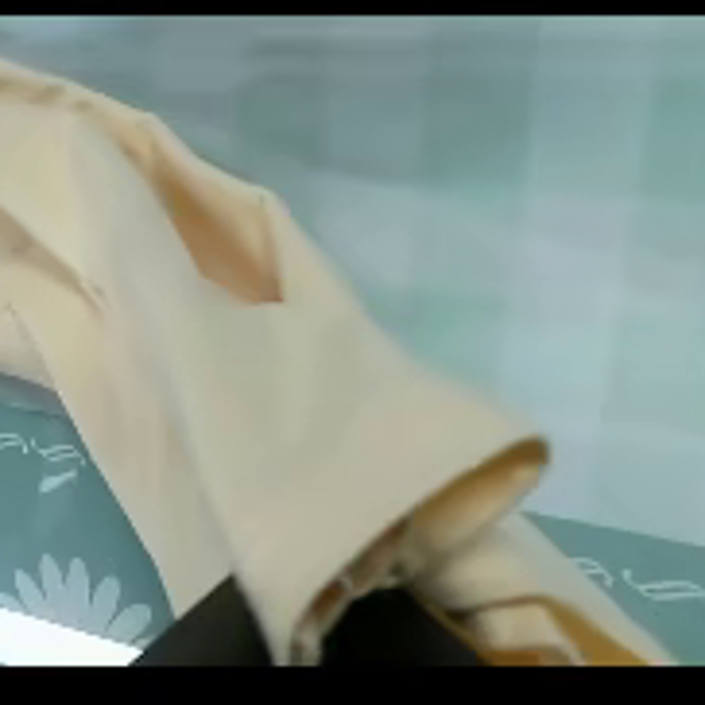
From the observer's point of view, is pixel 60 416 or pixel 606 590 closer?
pixel 606 590

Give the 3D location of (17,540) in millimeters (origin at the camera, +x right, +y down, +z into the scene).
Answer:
(-172, 97, 444)

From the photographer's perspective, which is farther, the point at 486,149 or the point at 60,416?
the point at 60,416

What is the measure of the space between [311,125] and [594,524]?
0.187 meters

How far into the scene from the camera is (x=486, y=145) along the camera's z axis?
32.9cm

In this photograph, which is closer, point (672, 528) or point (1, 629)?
point (672, 528)

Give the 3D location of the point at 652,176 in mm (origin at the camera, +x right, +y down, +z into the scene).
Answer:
(101, -59, 310)

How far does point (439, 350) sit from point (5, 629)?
0.283m

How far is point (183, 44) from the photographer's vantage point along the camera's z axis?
36.5cm

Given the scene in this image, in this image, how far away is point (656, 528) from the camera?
1.069ft

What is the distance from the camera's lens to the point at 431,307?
0.346m

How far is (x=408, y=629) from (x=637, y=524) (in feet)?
0.687

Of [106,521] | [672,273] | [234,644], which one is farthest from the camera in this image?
[106,521]

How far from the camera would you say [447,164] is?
335mm

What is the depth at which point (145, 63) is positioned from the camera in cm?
37.2

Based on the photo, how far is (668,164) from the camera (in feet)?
1.009

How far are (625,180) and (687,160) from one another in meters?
0.020

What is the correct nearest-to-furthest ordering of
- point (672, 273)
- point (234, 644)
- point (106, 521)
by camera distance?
1. point (234, 644)
2. point (672, 273)
3. point (106, 521)

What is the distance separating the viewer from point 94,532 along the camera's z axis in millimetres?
425

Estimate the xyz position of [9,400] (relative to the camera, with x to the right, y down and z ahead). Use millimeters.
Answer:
(-171, 24, 432)

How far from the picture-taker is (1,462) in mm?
441

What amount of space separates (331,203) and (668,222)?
0.124 metres
